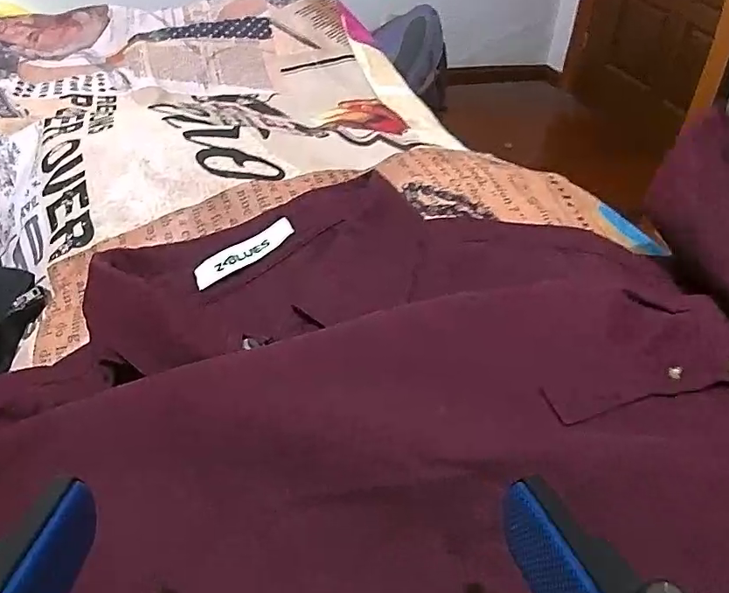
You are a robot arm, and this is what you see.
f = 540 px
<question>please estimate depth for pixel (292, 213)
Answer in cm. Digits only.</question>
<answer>31.1</answer>
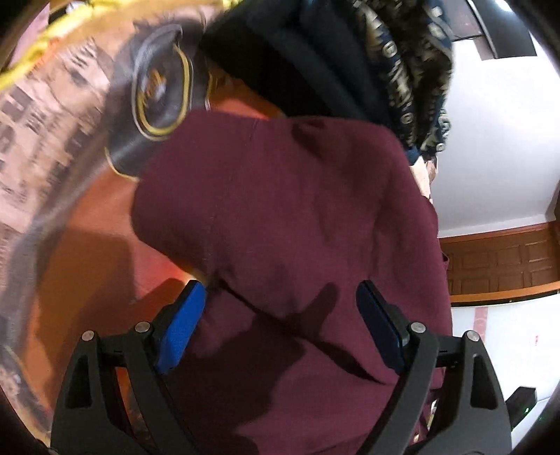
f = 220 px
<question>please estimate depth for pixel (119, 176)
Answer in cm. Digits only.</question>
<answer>10.6</answer>
